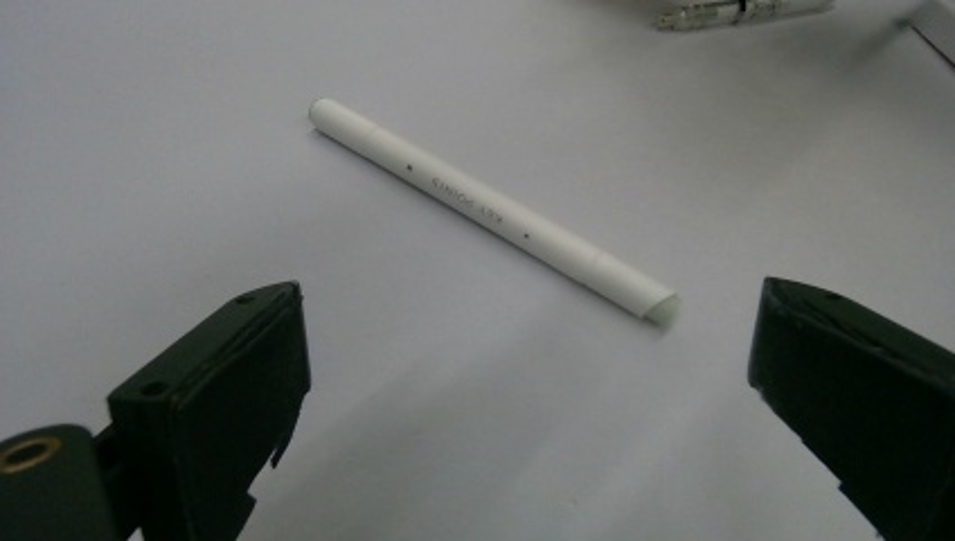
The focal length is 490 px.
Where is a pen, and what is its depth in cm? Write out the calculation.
Position in the image: (496, 210)
Endpoints: (312, 104), (674, 315)
Size in the image = √((674 - 312)² + (315 - 104)²) = 419 px
Real size ≈ 14.5 cm
Depth = focal length · real size / size in the image = 490 · 14.5 / 419 = 17.0 cm
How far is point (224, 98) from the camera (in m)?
0.192
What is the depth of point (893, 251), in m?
0.187
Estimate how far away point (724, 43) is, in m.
0.266
